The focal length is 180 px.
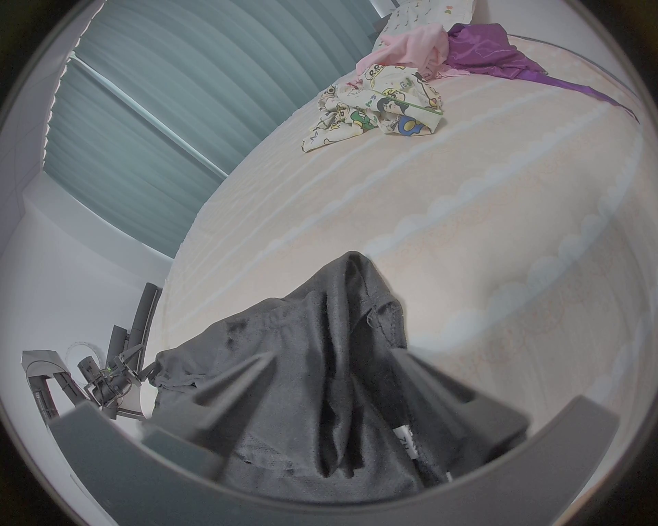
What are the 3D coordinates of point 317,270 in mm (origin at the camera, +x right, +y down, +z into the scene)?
(-10, 6, 158)

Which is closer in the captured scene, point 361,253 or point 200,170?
point 361,253

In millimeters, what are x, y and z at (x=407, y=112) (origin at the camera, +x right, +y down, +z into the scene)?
(82, -156, 140)

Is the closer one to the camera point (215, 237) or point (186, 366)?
point (186, 366)

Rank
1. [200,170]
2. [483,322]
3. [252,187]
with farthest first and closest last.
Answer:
[200,170]
[252,187]
[483,322]

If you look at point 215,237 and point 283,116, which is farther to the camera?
point 283,116

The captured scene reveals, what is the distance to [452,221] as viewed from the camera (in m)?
0.105

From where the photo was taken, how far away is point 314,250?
0.172 metres

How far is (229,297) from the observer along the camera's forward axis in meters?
0.237

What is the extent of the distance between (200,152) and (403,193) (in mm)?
1768

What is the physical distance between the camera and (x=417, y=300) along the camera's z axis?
0.326ft

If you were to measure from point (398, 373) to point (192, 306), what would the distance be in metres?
0.429

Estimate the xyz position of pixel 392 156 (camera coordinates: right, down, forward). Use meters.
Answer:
(0.069, -0.116, 0.169)

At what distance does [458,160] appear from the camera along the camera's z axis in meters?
0.120

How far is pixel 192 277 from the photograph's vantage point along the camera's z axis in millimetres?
436

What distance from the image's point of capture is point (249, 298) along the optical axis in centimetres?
20.3

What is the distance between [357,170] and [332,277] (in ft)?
0.450

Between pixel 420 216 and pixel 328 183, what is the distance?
13.2 centimetres

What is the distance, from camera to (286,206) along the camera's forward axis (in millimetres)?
252

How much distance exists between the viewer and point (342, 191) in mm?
189

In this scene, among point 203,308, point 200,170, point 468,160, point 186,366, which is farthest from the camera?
point 200,170

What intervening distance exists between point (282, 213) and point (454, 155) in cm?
22.1

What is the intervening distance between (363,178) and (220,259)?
12.34 inches
